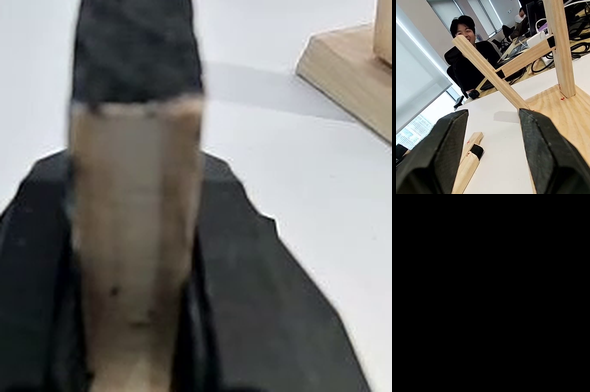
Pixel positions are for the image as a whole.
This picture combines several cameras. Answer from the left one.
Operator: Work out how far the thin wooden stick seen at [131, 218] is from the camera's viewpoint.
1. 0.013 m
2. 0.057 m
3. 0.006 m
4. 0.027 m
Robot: 2
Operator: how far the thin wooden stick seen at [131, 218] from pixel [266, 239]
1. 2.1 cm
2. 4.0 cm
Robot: 1
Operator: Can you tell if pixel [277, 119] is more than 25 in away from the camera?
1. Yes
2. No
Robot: 2
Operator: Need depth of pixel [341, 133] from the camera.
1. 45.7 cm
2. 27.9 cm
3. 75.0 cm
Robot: 2
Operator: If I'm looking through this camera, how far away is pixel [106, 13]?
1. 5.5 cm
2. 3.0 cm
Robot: 1
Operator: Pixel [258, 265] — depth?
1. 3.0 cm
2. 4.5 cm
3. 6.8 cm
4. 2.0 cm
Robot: 3
